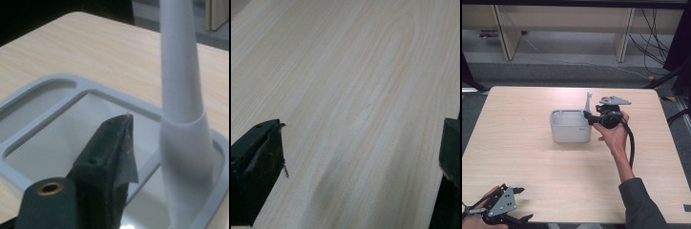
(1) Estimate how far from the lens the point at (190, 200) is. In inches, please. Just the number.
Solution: 4.8
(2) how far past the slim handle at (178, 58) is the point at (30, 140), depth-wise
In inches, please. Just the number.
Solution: 3.6
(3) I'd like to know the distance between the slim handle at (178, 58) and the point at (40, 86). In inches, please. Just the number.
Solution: 5.5
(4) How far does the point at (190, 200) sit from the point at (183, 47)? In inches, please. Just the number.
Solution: 2.8
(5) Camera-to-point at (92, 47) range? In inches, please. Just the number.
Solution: 18.4
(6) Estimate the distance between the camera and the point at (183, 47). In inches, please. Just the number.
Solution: 3.4
